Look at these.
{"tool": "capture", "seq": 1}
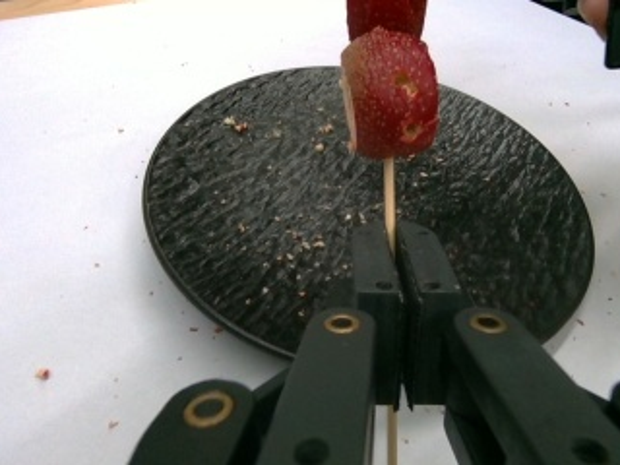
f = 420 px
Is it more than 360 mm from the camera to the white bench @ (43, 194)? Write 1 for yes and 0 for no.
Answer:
0
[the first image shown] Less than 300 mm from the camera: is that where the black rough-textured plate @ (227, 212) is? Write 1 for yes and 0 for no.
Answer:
1
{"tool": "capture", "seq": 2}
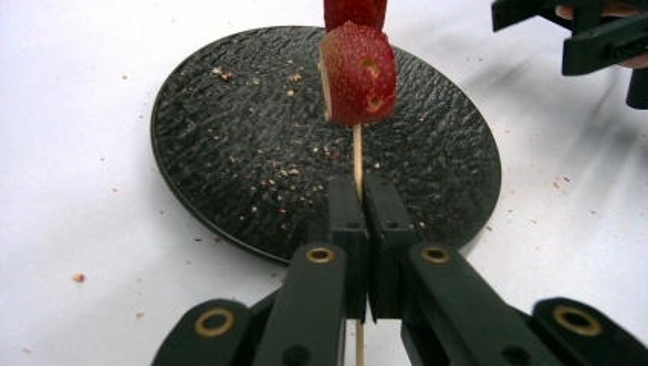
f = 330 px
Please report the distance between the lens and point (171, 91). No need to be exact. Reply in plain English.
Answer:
The depth of point (171, 91) is 194 mm.
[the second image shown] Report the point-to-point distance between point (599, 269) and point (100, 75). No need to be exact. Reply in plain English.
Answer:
Measured point to point, point (599, 269) and point (100, 75) are 339 mm apart.
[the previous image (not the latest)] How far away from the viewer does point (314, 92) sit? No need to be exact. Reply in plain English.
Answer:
Point (314, 92) appears at a camera distance of 259 mm.
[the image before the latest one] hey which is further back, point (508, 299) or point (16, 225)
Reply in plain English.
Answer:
Between point (508, 299) and point (16, 225), the object deeper in the scene is point (16, 225).
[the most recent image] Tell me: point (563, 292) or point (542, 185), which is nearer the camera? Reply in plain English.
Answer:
For point (563, 292) versus point (542, 185), closer to the camera is point (563, 292).
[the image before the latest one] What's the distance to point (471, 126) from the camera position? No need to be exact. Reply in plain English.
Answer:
Measured from the camera, point (471, 126) is 246 mm away.
